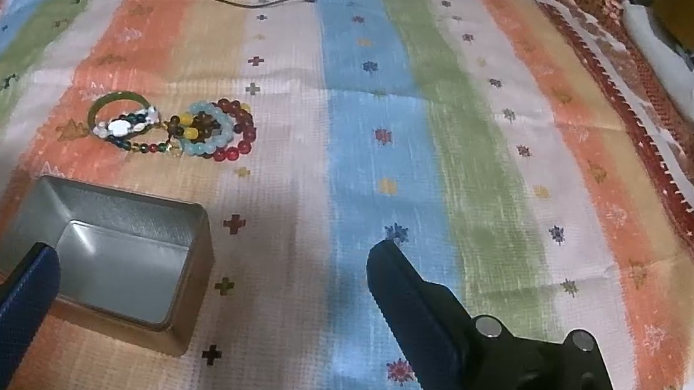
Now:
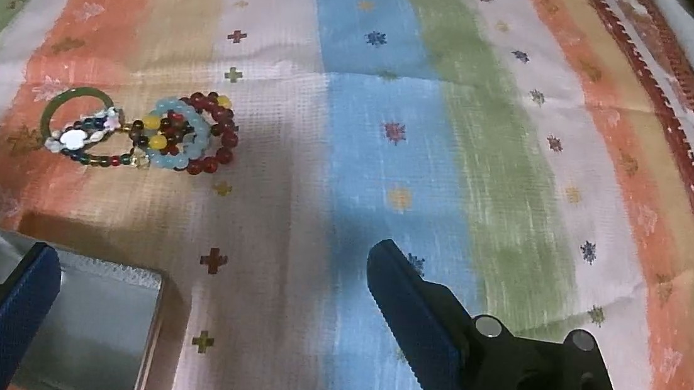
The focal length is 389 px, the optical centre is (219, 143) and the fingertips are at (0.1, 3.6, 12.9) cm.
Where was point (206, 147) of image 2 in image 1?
[230, 139]
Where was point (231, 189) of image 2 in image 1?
[249, 173]
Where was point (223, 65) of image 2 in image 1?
[244, 81]
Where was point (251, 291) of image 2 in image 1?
[266, 250]
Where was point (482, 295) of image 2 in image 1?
[460, 266]
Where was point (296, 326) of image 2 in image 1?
[303, 279]
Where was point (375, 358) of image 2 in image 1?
[370, 306]
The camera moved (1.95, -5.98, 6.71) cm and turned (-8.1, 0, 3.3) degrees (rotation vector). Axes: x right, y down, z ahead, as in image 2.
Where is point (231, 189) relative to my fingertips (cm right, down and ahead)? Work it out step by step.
In image 1: (249, 173)
Lens distortion: small
Corrected for the turn = (249, 173) rotated by (8.1, 0, -3.3) degrees = (249, 116)
Disparity in y = 116 - 189 = -73 px
Pixels from centre = 116 - 143 = -27 px
Depth = (focal length × move down - pixels from centre × move ahead) / disparity = (389 × (-5.98) - (-27) × 6.71) / (-73) = (-2326.22 - (-181.17)) / (-73) = -2145.05 / (-73) = 29.4 cm
Right of the camera = (x - centre x) × depth / focal length = (231 - 219) × 29.4 / 389 = 0.9 cm
Down from the camera = (y - centre y) × depth / focal length = (189 - 143) × 29.4 / 389 = 3.5 cm
Offset = (right, down, depth) - fingertips = (0.9, 3.5, 29.4) - (0.1, 3.6, 12.9) = (0.8, -0.1, 16.5) cm
Is that point where the fingertips would close? no
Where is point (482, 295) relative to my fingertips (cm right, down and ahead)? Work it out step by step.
In image 1: (460, 266)
Lens distortion: too large to triangulate
Estimated depth ≈ 21.7 cm
Right of the camera ≈ 19.0 cm
Down from the camera ≈ 11.0 cm
Offset = (right, down, depth) - fingertips = (19.0, 11.0, 21.7) - (0.1, 3.6, 12.9) = (18.9, 7.4, 8.8) cm
Is that point where the fingertips would close? no
